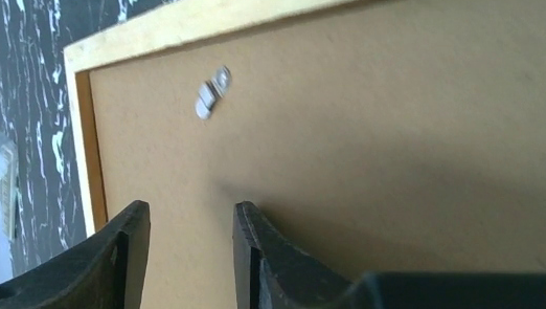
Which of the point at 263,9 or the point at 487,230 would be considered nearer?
the point at 487,230

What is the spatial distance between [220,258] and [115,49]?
9.9 centimetres

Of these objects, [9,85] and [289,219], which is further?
[9,85]

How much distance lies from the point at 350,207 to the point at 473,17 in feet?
0.176

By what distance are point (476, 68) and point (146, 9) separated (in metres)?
0.155

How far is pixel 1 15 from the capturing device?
0.418 meters

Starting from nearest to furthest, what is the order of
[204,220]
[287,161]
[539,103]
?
1. [539,103]
2. [287,161]
3. [204,220]

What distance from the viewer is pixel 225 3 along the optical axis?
5.13 inches

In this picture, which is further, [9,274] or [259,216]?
[9,274]

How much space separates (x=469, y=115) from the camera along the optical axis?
98 mm

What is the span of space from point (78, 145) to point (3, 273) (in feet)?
1.609

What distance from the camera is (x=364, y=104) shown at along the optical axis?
115mm

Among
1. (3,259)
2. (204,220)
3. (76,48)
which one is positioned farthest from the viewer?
(3,259)

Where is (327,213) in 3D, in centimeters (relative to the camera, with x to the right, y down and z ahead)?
(1.5, 1.6, 12.9)

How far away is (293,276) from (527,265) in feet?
0.151

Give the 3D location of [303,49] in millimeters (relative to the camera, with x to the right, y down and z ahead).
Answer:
(8, -28, 125)

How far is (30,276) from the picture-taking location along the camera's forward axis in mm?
79

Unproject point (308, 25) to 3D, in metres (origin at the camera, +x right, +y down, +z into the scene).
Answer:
(0.009, -0.034, 0.123)

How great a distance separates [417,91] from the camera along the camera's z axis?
10.5 cm

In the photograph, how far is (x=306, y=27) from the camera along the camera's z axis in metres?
0.123

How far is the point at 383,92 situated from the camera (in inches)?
4.36

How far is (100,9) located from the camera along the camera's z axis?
242 mm
